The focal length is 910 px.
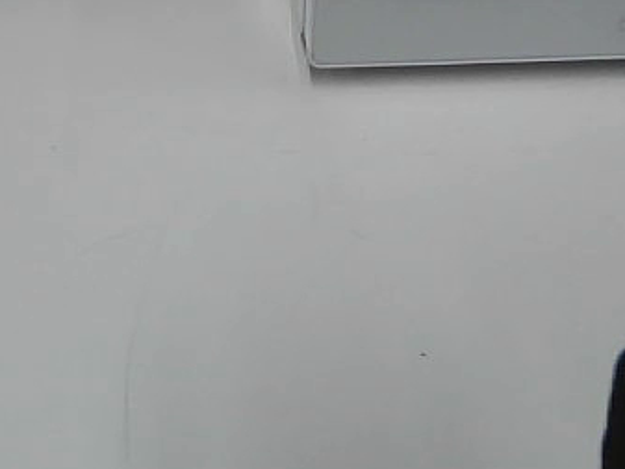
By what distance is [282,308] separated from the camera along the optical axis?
43.1 centimetres

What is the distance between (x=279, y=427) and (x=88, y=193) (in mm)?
168

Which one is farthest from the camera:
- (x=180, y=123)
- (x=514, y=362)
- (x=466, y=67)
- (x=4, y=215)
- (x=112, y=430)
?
(x=466, y=67)

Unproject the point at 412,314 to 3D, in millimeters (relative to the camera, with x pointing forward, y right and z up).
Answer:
(431, 47, -37)

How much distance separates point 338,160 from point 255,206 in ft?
0.184

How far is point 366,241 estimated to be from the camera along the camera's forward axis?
0.459m

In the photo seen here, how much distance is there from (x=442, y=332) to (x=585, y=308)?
0.069 metres

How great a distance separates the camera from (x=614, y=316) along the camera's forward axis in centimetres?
43.5

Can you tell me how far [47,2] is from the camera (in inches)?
22.77

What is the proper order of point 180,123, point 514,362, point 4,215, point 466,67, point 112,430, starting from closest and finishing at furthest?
point 112,430 → point 514,362 → point 4,215 → point 180,123 → point 466,67

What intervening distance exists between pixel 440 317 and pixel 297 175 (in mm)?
112

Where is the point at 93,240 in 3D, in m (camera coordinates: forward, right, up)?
(0.454, -0.110, -0.003)

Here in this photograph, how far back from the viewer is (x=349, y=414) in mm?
396

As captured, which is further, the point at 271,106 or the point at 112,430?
the point at 271,106

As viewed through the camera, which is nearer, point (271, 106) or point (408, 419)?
point (408, 419)

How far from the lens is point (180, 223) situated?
18.23 inches

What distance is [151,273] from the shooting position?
441 mm

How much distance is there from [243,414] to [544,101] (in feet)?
0.849

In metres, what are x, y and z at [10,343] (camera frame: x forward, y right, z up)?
(0.412, -0.138, -0.050)

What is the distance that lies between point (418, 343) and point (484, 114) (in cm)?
16.1

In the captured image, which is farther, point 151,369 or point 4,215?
point 4,215

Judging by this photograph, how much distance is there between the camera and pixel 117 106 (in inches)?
20.37

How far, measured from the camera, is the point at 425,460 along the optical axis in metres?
0.384
